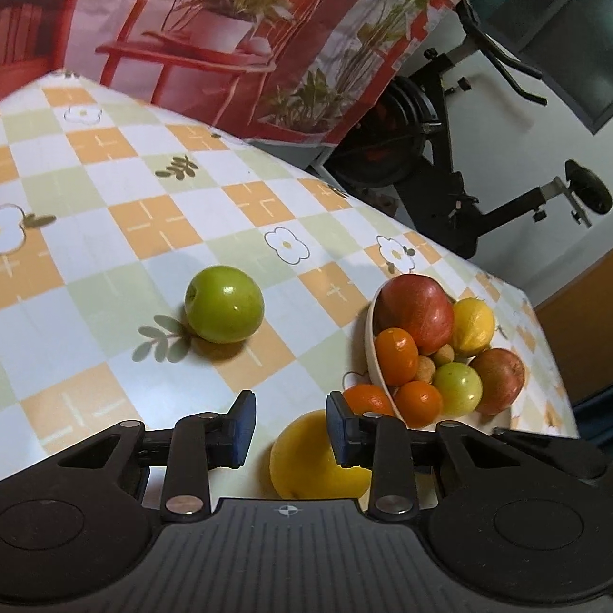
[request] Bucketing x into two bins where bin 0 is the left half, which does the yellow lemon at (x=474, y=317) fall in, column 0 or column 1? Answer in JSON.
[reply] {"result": "column 1"}
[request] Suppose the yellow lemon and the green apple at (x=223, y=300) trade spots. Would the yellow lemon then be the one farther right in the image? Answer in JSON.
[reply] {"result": "no"}
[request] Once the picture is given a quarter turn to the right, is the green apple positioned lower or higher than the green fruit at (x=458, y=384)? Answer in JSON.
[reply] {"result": "higher"}
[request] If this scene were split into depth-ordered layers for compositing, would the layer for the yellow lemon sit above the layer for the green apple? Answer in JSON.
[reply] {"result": "no"}
